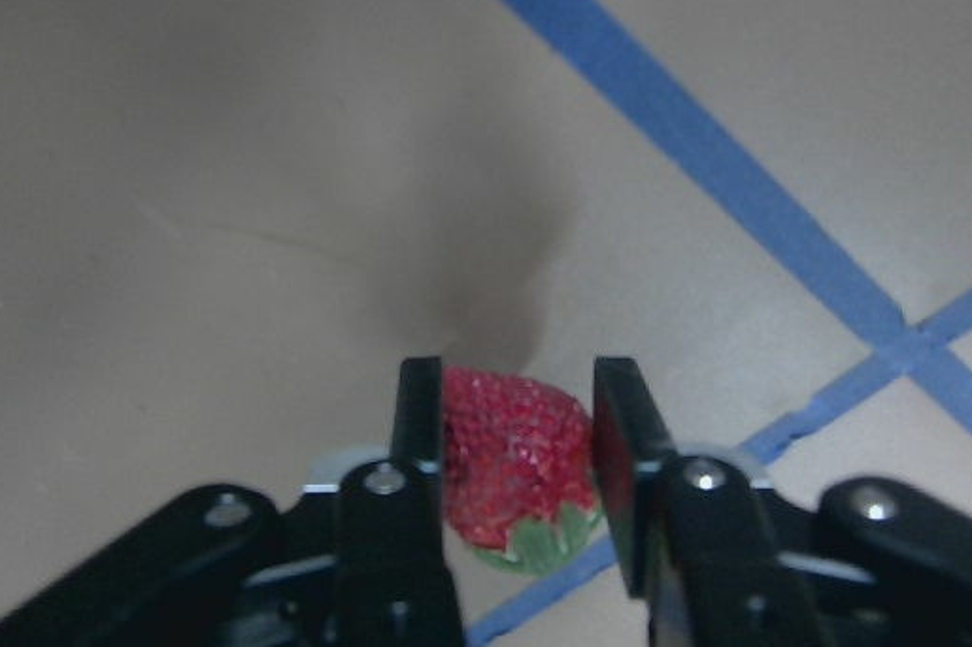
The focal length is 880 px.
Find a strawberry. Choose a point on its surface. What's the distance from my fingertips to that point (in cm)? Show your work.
Where the fingertips would meet: pixel (520, 409), depth ≈ 15.9 cm
Strawberry: pixel (523, 504), depth ≈ 15.1 cm
Forward = object depth − fingertip depth = 15.1 − 15.9 = -0.8 cm
Right of the fingertips ≈ 0.0 cm
Down from the fingertips ≈ 1.4 cm
Straight-line distance = √(forward² + right² + down²) = √((-0.8)² + 0.0² + 1.4²) = 1.6 cm
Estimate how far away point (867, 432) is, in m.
0.19
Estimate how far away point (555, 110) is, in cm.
14.0
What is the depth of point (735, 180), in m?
0.15
